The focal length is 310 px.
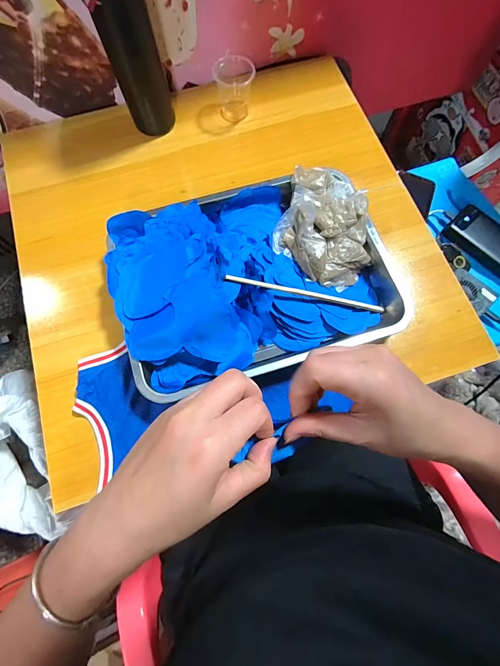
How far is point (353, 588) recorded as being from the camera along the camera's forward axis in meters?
0.212

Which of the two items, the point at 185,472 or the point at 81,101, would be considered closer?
the point at 185,472

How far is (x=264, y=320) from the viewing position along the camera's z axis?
39.7 centimetres

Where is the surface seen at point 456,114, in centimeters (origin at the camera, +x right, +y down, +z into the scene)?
(67.5, -71.5, 101.7)

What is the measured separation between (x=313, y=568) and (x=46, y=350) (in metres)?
0.404

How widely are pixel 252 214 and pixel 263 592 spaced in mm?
438

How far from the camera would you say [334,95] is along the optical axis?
59.2cm

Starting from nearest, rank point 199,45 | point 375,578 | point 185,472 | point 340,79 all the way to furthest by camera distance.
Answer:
point 185,472
point 375,578
point 199,45
point 340,79

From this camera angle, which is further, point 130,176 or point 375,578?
point 130,176

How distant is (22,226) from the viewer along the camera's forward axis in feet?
1.576

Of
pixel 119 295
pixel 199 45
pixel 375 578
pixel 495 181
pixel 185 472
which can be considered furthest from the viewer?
pixel 495 181

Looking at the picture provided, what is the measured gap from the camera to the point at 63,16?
0.459 m

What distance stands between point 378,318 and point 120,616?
18.88 inches

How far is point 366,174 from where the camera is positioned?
531 millimetres

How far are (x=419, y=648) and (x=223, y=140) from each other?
653mm

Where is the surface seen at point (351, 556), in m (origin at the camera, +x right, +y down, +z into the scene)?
(0.077, 0.170, 0.237)

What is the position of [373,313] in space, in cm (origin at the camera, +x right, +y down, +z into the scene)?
(17.0, -2.7, 42.8)

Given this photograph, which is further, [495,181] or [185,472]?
[495,181]

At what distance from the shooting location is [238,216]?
464 millimetres

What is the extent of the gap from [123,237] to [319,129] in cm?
40.7

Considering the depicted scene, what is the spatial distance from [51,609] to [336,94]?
79.2 centimetres

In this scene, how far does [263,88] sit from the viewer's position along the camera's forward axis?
1.975 feet

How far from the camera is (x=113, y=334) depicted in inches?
17.03
